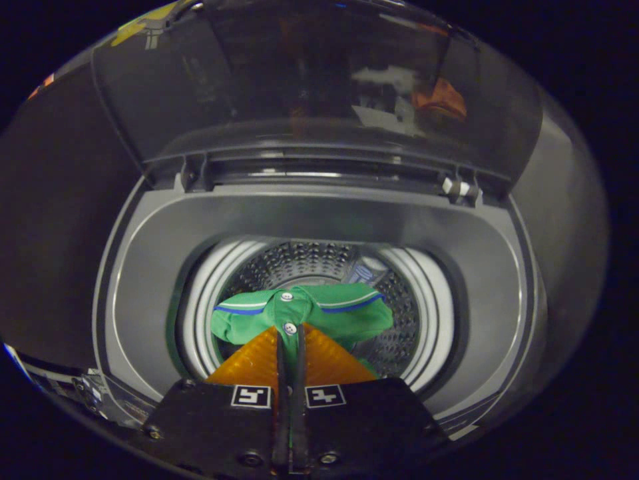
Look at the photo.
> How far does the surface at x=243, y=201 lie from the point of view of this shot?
The surface at x=243, y=201 sits about 148 mm away.
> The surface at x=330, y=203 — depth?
147 mm, roughly.
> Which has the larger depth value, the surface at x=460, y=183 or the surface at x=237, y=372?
The surface at x=460, y=183 is more distant.
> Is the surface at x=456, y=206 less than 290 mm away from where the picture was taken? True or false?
True.
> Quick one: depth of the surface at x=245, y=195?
About 142 mm.
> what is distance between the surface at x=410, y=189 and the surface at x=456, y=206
Around 41 mm, point to point.
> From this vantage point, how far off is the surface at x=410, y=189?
I'd say 152 mm.
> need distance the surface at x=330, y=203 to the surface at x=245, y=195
60 mm
